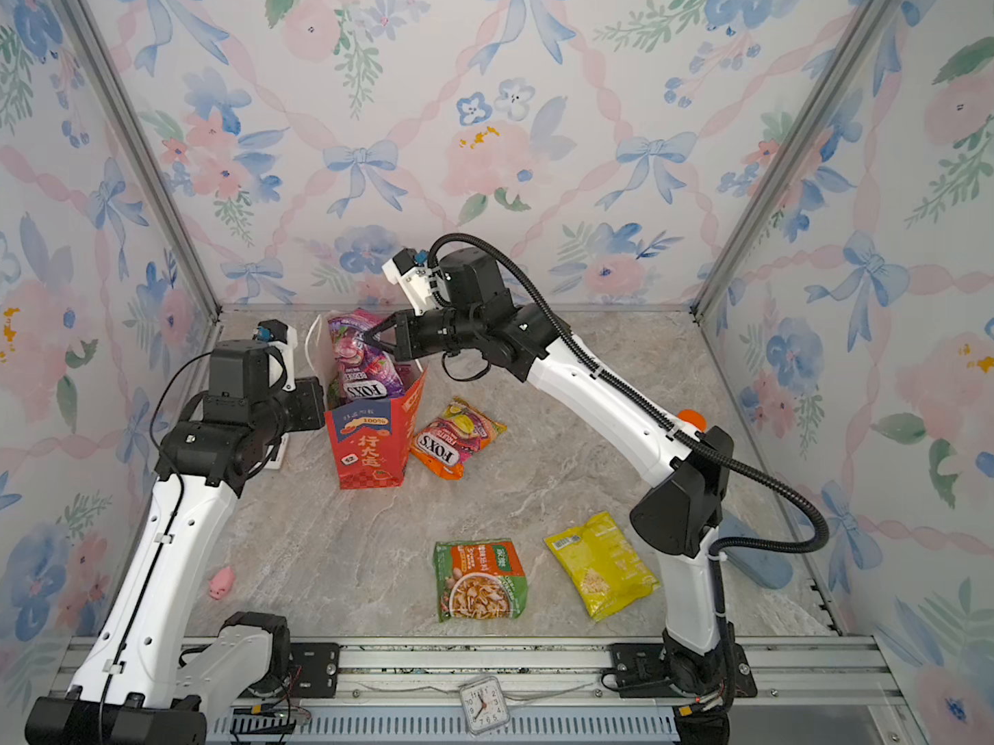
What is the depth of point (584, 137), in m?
0.955
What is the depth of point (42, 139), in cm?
78.0
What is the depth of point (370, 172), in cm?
100.8
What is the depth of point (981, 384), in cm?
62.7
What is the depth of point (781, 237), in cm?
99.8
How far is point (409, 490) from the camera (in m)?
0.943
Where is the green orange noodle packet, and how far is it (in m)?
(477, 579), 0.833 m
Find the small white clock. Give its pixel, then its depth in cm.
(486, 708), 70.8 cm
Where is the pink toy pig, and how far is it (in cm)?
(220, 585), 81.2 cm
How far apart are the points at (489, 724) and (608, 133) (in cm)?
98.3
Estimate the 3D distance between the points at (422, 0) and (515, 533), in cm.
88.0
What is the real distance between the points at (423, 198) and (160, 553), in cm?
82.0
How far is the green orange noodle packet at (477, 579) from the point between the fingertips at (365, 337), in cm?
43.5
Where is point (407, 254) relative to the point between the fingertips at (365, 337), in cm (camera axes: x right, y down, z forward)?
6.3, -10.9, -5.9
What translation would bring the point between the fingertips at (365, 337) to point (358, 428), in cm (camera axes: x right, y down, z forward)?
-1.8, 14.0, 5.1
